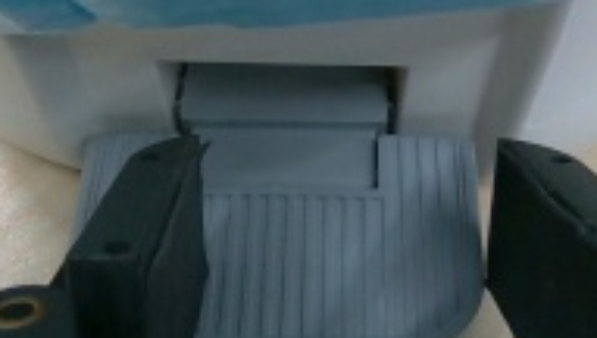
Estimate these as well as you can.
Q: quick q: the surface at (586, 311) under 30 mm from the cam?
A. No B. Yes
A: A
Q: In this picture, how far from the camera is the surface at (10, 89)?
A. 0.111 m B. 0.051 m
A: A
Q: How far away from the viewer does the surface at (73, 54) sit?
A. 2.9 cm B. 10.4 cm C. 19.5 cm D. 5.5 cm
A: B
